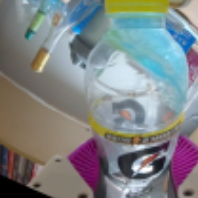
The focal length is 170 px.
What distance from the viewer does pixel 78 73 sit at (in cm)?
68.5

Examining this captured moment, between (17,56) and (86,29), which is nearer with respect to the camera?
(86,29)

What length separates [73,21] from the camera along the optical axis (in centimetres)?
32.4

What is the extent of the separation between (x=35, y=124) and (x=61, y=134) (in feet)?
0.308

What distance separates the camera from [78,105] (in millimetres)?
762

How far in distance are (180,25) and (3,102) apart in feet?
1.811

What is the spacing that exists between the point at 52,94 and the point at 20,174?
39.0 centimetres

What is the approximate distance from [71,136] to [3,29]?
0.517m

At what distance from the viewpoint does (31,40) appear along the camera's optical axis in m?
0.613

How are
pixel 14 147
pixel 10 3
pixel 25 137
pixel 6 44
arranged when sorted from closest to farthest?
pixel 14 147 < pixel 25 137 < pixel 10 3 < pixel 6 44

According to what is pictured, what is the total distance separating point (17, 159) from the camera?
0.446m

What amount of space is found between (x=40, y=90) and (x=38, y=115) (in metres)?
0.215

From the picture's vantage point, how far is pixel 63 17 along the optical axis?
0.309m

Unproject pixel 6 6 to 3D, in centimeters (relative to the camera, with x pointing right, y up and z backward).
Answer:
(-41.5, 34.3, -53.3)

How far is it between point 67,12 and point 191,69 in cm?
40.9

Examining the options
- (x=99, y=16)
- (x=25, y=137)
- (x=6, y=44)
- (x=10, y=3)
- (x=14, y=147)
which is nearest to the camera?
(x=99, y=16)

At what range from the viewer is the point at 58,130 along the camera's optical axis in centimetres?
53.6

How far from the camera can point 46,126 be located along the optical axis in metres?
0.516

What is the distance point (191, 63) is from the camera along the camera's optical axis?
464 mm

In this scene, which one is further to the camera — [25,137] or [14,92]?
[14,92]

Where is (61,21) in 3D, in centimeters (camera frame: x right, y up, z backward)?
(-8.3, 15.3, -31.3)

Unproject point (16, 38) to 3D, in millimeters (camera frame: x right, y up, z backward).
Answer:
(-363, 225, -606)
